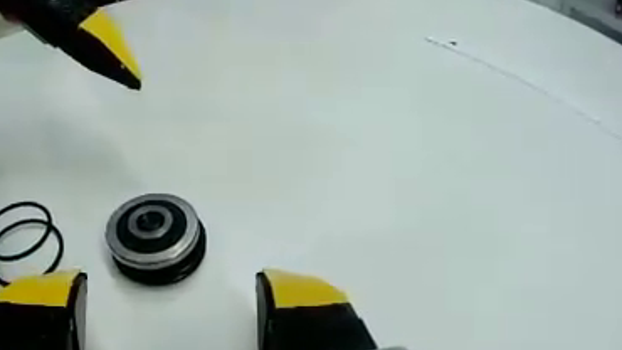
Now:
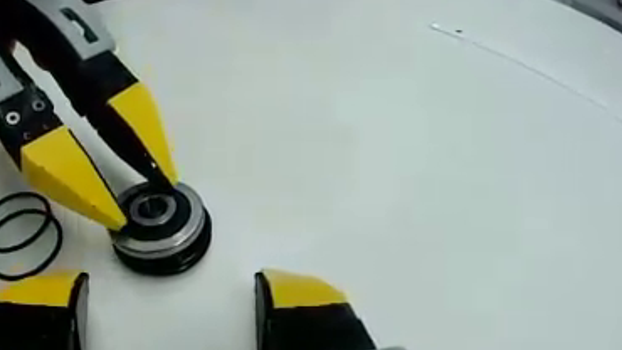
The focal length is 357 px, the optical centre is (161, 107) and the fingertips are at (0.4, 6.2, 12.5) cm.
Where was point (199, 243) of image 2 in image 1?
[194, 254]
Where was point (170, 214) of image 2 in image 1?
[167, 227]
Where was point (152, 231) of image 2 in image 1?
[149, 244]
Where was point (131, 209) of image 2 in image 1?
[130, 222]
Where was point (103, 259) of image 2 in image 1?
[102, 269]
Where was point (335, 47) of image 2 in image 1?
[330, 59]
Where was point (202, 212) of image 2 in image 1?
[197, 225]
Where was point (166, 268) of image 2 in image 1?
[162, 278]
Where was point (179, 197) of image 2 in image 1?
[175, 211]
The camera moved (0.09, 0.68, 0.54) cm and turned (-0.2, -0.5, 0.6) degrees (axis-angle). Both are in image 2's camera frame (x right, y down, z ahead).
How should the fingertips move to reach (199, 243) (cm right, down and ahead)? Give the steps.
In image 1: (194, 254)
Lens distortion: small
Without the rotation = (194, 254) rotated by (0.2, 0.5, -0.6) degrees = (199, 252)
Shift in y = 252 - 243 = 9 px, too small to triangulate
Depth by eye ≈ 13.5 cm
Right of the camera ≈ 1.5 cm
Down from the camera ≈ 5.4 cm
From the fingertips = (right, down, depth) - fingertips = (1.5, 5.4, 13.5) - (0.4, 6.2, 12.5) = (1.1, -0.8, 1.0) cm
If I closed now, would that point be between the fingertips? maybe
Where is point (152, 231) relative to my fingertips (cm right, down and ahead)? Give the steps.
In image 1: (149, 244)
Lens distortion: too large to triangulate
Depth by eye ≈ 13.4 cm
Right of the camera ≈ -0.4 cm
Down from the camera ≈ 4.9 cm
From the fingertips = (right, down, depth) - fingertips = (-0.4, 4.9, 13.4) - (0.4, 6.2, 12.5) = (-0.8, -1.3, 0.9) cm
If I closed now, would that point be between the fingertips? maybe
